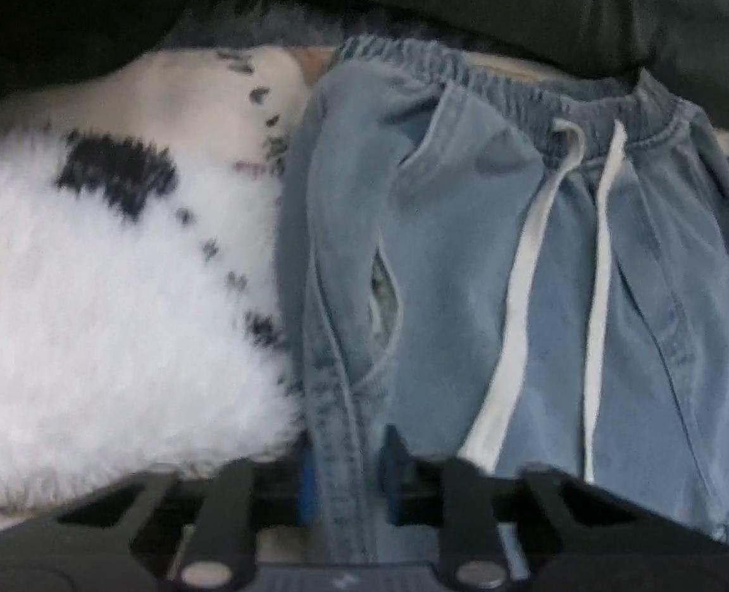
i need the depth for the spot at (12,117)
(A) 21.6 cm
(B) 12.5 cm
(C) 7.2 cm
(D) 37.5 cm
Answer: B
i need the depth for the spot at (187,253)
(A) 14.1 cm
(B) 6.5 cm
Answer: A
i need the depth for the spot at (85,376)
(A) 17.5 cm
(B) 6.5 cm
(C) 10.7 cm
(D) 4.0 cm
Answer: C
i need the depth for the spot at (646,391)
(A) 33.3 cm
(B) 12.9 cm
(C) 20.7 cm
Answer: C
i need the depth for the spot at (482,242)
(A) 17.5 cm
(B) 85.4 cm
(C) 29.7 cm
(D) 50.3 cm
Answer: A
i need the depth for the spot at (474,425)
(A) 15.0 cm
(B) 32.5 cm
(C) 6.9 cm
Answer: A
